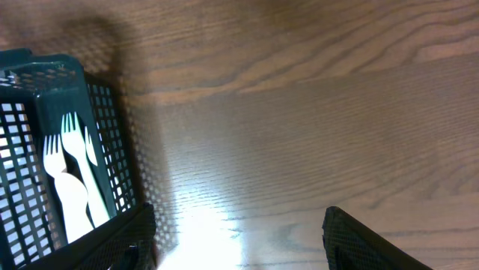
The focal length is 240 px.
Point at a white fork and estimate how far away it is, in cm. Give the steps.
Pixel: (69, 186)
Edge pixels: (56, 190), (81, 182)
Span in pixels = √((81 - 56)² + (190 - 182)²) = 26 px
Real span ≈ 3.2 cm
Depth = focal length × real span / span in pixels = 240 × 3.2 / 26 = 29.5 cm
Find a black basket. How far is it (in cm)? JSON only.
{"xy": [47, 88], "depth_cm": 28.7}
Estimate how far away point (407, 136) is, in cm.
30.9
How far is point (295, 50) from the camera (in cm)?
29.7
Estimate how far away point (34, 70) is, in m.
0.22
